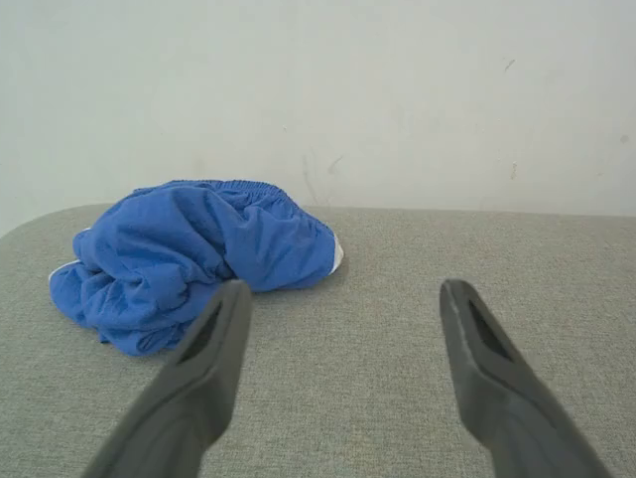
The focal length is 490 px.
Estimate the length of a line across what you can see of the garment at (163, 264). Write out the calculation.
Physical span ≈ 17.5 cm
Opposite edges: (60, 310), (297, 205)
Span in pixels = sqrt((297 - 60)^2 + (310 - 205)^2) = 259 px
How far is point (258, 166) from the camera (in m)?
0.634
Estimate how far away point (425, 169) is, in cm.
62.4
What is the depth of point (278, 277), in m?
0.331
